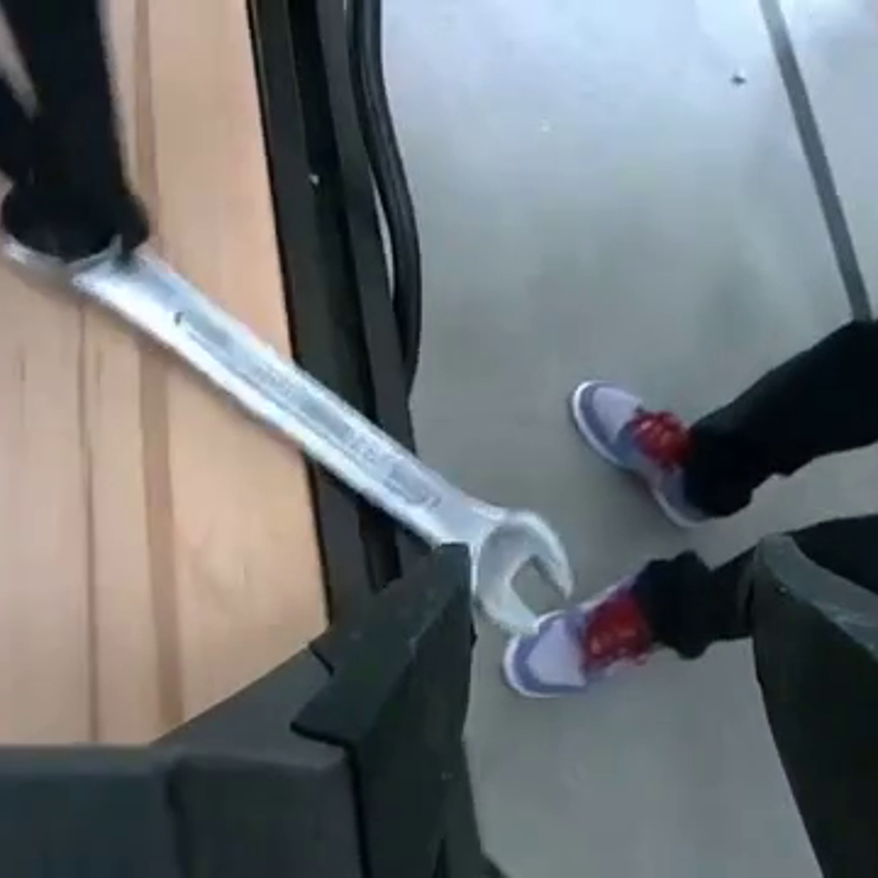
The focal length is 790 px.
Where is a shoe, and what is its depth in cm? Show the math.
Position in the image: (640, 437)
Endpoints: (626, 469), (674, 417)
Size in pixels = √((674 - 626)² + (469 - 417)²) = 71 px
Actual size ≈ 10.0 cm
Depth = focal length · actual size / size in pixels = 790 · 10.0 / 71 = 111.3 cm
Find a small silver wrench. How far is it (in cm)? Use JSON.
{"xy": [130, 281], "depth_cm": 12.5}
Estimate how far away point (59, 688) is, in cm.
10.7
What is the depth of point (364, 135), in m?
0.153
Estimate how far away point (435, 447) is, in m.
1.000
